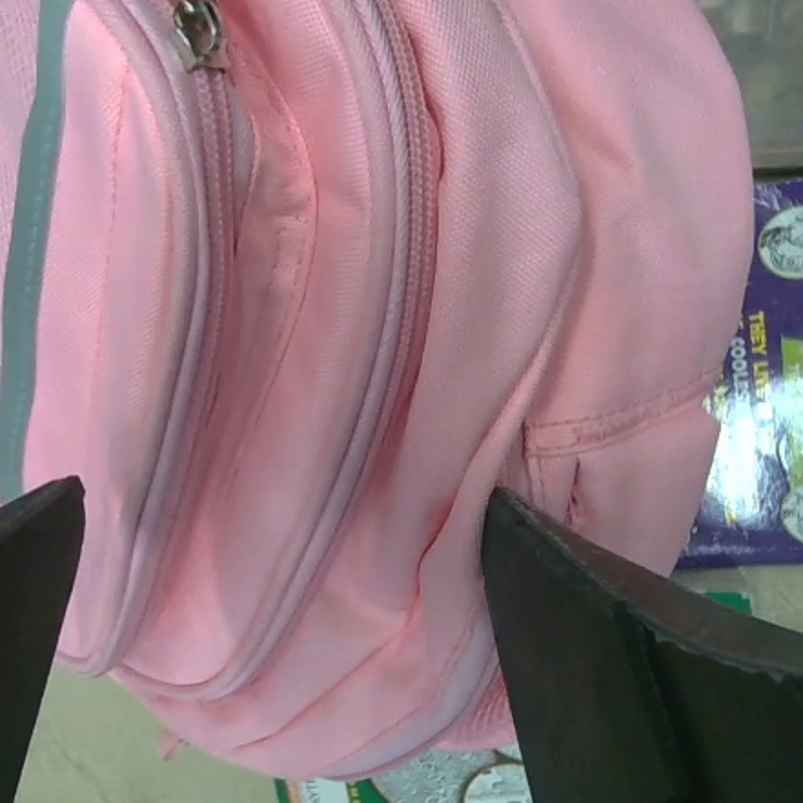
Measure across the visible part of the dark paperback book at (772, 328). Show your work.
Real size ≈ 13.1 cm
Edges: (768, 183), (781, 563)
Size in pixels = √((781 − 768)² + (563 − 183)²) = 380 px
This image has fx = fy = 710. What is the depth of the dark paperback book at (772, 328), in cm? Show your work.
Depth = focal length × real size ÷ size in pixels = 710 × 13.1 ÷ 380 = 24.5 cm
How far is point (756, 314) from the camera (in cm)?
23.9
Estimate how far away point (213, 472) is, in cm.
14.4
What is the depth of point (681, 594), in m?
0.091
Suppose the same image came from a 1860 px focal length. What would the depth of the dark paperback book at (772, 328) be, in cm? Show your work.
Depth = focal length × real size ÷ size in pixels = 1860 × 13.1 ÷ 380 = 64.1 cm
